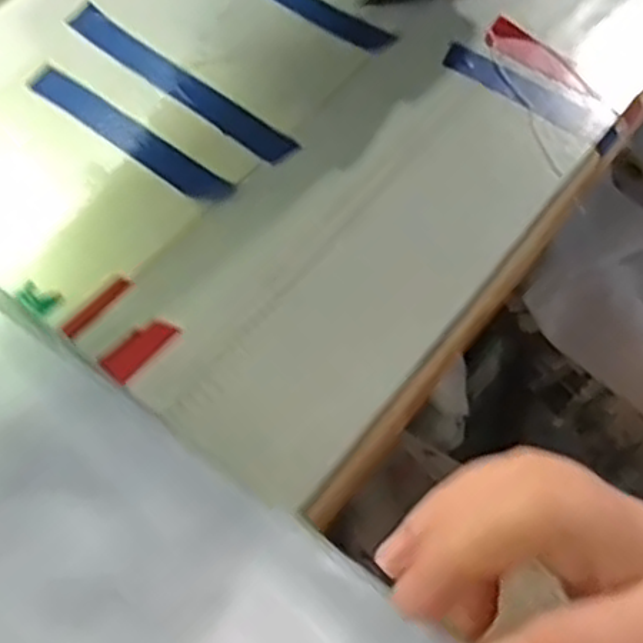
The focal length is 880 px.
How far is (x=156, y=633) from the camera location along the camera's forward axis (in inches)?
10.55

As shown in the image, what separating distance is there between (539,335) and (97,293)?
1.193 feet

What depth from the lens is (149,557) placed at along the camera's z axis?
282mm

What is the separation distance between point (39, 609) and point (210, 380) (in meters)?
0.108

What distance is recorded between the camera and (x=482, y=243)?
0.397 metres

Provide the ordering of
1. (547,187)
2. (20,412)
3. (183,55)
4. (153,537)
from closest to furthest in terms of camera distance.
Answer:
(153,537), (20,412), (547,187), (183,55)

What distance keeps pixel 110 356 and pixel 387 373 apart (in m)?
0.115

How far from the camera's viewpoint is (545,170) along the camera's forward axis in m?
0.407

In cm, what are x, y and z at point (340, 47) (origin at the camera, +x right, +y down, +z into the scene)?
(1.0, -14.1, 44.3)

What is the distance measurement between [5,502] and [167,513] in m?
0.069

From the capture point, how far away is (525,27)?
17.55 inches

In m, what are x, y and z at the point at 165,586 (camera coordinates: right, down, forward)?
(-0.047, 0.079, 0.275)

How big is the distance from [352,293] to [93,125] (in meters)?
0.152

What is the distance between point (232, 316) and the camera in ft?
1.246

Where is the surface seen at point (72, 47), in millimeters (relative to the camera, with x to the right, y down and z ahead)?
(-126, -139, 447)

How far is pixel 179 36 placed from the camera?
45.2 cm

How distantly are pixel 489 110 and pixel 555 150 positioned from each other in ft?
0.122

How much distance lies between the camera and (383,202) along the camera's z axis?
0.401 meters

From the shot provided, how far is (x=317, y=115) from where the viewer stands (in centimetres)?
42.1

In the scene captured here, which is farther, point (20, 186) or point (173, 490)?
point (20, 186)

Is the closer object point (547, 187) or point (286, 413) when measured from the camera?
point (286, 413)

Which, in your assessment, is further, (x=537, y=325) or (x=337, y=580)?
(x=537, y=325)

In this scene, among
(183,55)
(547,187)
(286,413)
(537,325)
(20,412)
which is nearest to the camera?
(20,412)
